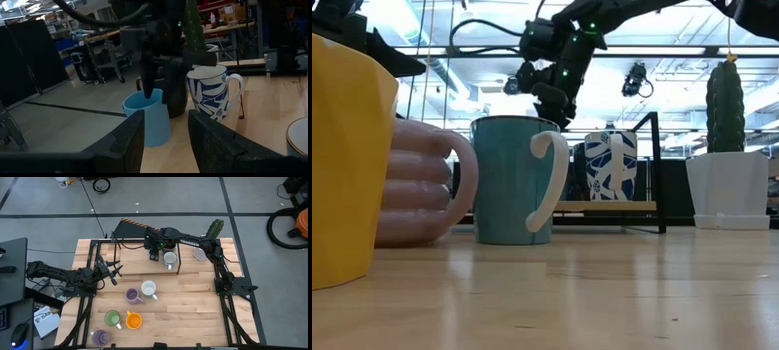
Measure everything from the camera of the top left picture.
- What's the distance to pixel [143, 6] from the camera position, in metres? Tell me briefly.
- Pixel [143, 6] has a depth from the camera of 0.282 m.
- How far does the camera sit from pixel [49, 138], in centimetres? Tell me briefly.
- The z-distance from the camera to pixel [49, 138] is 235.8 cm.
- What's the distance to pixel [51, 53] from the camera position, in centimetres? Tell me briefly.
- The camera is separated from pixel [51, 53] by 449.5 cm.
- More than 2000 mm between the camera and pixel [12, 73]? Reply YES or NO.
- YES
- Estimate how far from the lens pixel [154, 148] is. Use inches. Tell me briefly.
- In camera coordinates, pixel [154, 148] has a depth of 14.7 in.
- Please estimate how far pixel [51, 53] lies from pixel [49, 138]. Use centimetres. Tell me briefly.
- Pixel [51, 53] and pixel [49, 138] sit about 285.8 cm from each other.
